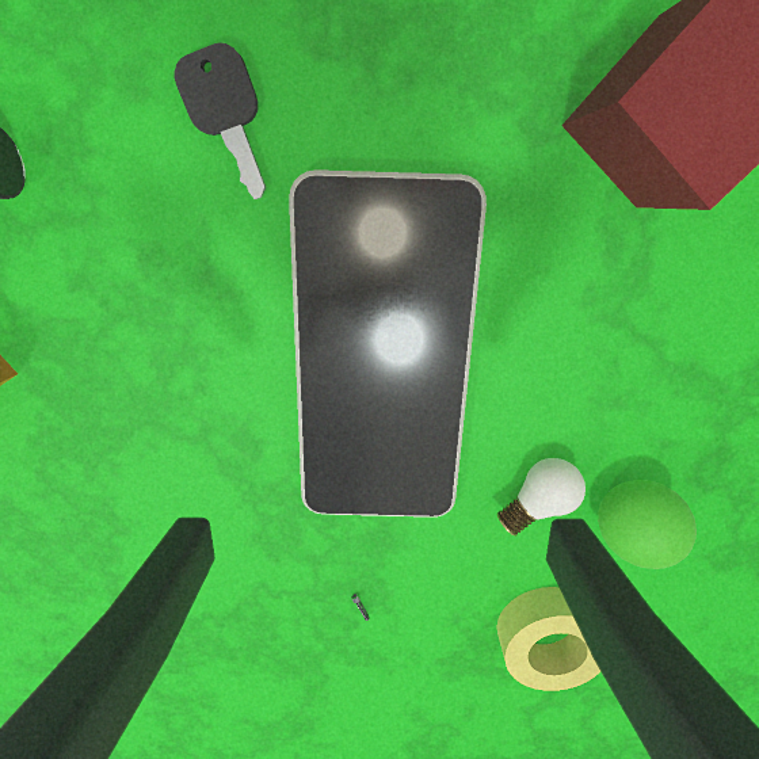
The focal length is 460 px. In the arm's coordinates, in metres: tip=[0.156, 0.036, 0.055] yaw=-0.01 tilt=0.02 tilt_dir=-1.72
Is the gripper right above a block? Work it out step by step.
Block: pixel (679, 107)
Spot straight below the gripper: (381, 397)
Offset right in the picture ≈ 0.085 m
Offset up in the picture ≈ 0.107 m
Picture right, in the arm's axes = (cos(yaw), sin(yaw)) = (cos(-0.01), sin(-0.01)) = (1.000, -0.010)
Picture up, in the arm's axes = (-sin(yaw), cos(yaw)) = (0.010, 1.000)
Move = offset right × picture right + offset up × picture up = 0.085 × (1.000, -0.010) + 0.107 × (0.010, 1.000) = (0.086, 0.106) m
New position = tip + move = (0.156, 0.036) + (0.086, 0.106) = (0.242, 0.142) m
Length of the move = √(0.086² + 0.106²) = 0.136 m
Lined up (within 0.02 m)? 0.136 ≥ 0.02, so no
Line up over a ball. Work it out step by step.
Ball: pixel (647, 523)
Spot straight below the gripper: (381, 397)
Offset right in the picture ≈ 0.114 m
Offset up in the picture ≈ -0.048 m
Picture right, in the arm's axes = (cos(yaw), sin(yaw)) = (cos(-0.01), sin(-0.01)) = (1.000, -0.010)
Picture up, in the arm's axes = (-sin(yaw), cos(yaw)) = (0.010, 1.000)
Move = offset right × picture right + offset up × picture up = 0.114 × (1.000, -0.010) + (-0.048) × (0.010, 1.000) = (0.114, -0.049) m
New position = tip + move = (0.156, 0.036) + (0.114, -0.049) = (0.270, -0.013) m
Length of the move = √(0.114² + (-0.049)²) = 0.124 m
Lined up before the move (within 0.02 m)? 0.124 ≥ 0.02, so no
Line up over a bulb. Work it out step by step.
Bulb: pixel (544, 495)
Spot straight below the gripper: (381, 397)
Offset right in the picture ≈ 0.073 m
Offset up in the picture ≈ -0.041 m
Picture right, in the arm's axes = (cos(yaw), sin(yaw)) = (cos(-0.01), sin(-0.01)) = (1.000, -0.010)
Picture up, in the arm's axes = (-sin(yaw), cos(yaw)) = (0.010, 1.000)
Move = offset right × picture right + offset up × picture up = 0.073 × (1.000, -0.010) + (-0.041) × (0.010, 1.000) = (0.073, -0.042) m
New position = tip + move = (0.156, 0.036) + (0.073, -0.042) = (0.229, -0.006) m
Length of the move = √(0.073² + (-0.042)²) = 0.084 m
Lined up before the move (within 0.02 m)? 0.084 ≥ 0.02, so no
